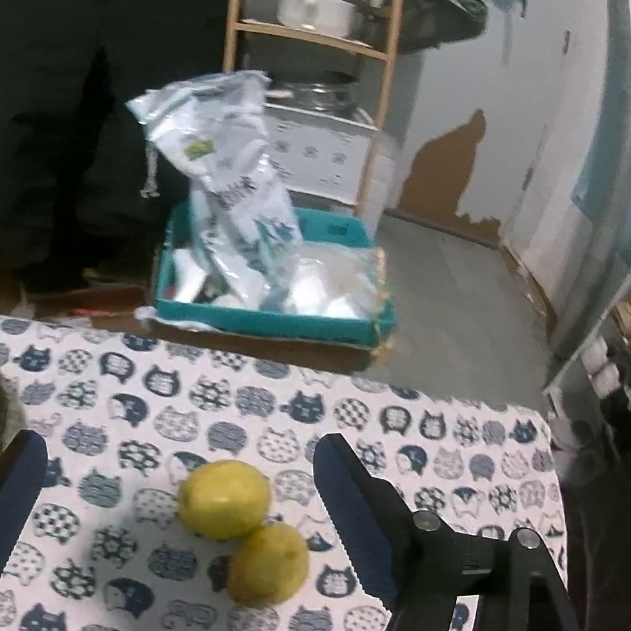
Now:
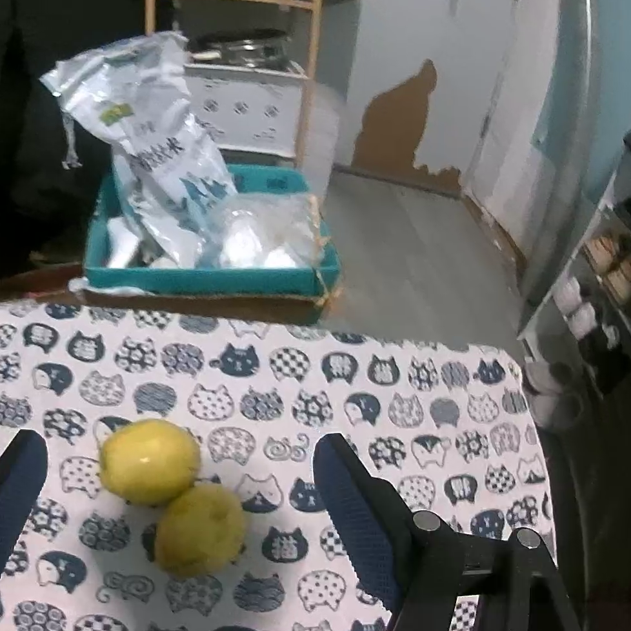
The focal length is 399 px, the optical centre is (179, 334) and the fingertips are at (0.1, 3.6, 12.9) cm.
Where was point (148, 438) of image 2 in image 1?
[229, 479]
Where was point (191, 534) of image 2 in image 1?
[265, 570]
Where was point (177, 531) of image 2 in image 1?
[248, 567]
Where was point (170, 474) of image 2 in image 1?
[248, 514]
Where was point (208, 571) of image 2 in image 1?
[270, 604]
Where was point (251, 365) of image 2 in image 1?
[317, 412]
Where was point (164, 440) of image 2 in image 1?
[243, 482]
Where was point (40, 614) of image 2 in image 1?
out of view
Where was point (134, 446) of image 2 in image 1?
[216, 485]
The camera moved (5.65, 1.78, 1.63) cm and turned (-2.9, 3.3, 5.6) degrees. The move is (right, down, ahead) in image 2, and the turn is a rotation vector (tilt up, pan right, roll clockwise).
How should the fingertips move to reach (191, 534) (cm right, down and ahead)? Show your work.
In image 1: (265, 570)
Lens distortion: too large to triangulate
Estimated depth ≈ 24.3 cm
Right of the camera ≈ 0.8 cm
Down from the camera ≈ 13.3 cm
From the fingertips = (right, down, depth) - fingertips = (0.8, 13.3, 24.3) - (0.1, 3.6, 12.9) = (0.7, 9.7, 11.4) cm
Between the fingers? no
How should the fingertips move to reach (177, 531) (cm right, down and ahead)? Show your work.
In image 1: (248, 567)
Lens distortion: too large to triangulate
Estimated depth ≈ 24.5 cm
Right of the camera ≈ -0.1 cm
Down from the camera ≈ 13.3 cm
From the fingertips = (right, down, depth) - fingertips = (-0.1, 13.3, 24.5) - (0.1, 3.6, 12.9) = (-0.2, 9.7, 11.6) cm
Between the fingers? no
